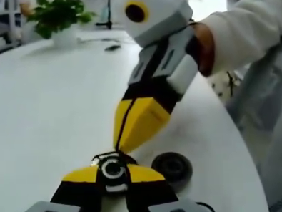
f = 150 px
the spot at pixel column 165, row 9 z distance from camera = 12.8 centimeters
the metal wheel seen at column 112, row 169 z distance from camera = 12.2 centimeters
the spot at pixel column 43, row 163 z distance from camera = 13.2 centimeters
